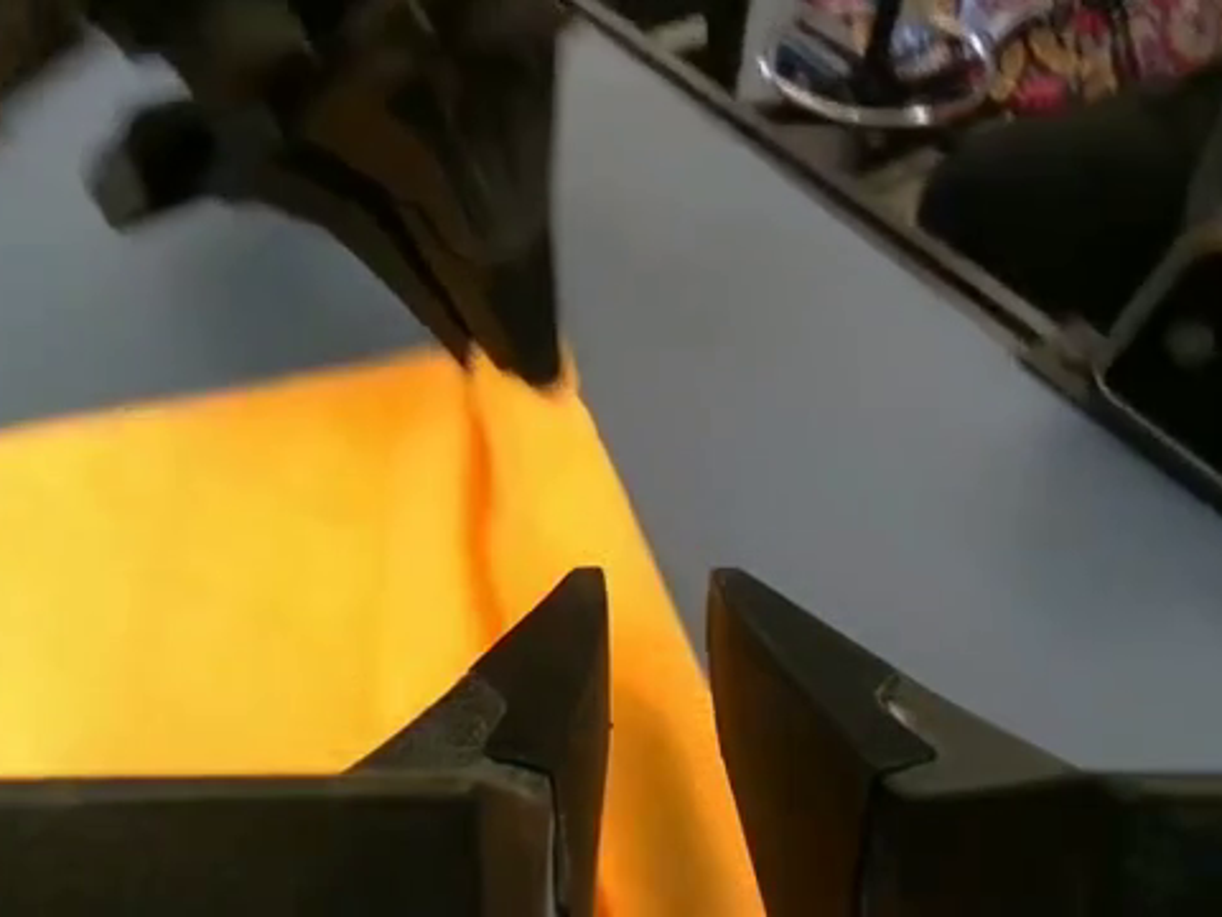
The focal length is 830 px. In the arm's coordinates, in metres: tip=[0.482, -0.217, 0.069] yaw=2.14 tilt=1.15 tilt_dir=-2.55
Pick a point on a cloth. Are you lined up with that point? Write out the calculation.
Cloth: pixel (174, 587)
Going straight down, the gripper lands at: (647, 783)
Error right in the picture ≈ -0.098 m
Error up in the picture ≈ 0.041 m
Picture right, in the arm's axes = (cos(yaw), sin(yaw)) = (cos(2.14), sin(2.14)) = (-0.539, 0.842)
Picture up, in the arm's axes = (-sin(yaw), cos(yaw)) = (-0.842, -0.539)
Move = error right × picture right + error up × picture up = -0.098 × (-0.539, 0.842) + 0.041 × (-0.842, -0.539) = (0.018, -0.105) m
Target = tip + move = (0.482, -0.217) + (0.018, -0.105) = (0.500, -0.322) m
Length of the move = √(0.018² + (-0.105)²) = 0.107 m
Lined up (within 0.02 m)? 0.107 ≥ 0.02, so no
